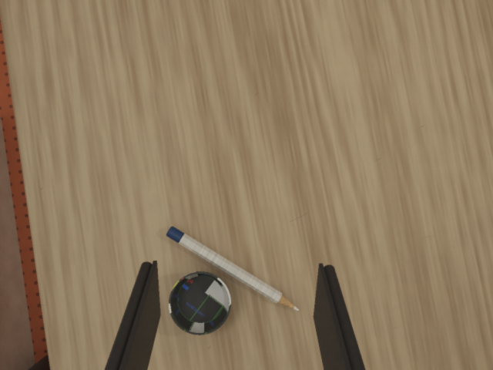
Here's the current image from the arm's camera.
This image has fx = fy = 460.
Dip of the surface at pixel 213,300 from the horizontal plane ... 0°
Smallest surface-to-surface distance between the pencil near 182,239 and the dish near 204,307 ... 0.3 inches
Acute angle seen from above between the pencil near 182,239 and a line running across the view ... 31°
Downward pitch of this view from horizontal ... 85°
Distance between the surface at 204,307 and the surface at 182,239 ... 2.5 inches
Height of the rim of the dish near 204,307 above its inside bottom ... 0.7 inches
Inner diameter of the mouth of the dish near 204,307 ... 1.9 inches
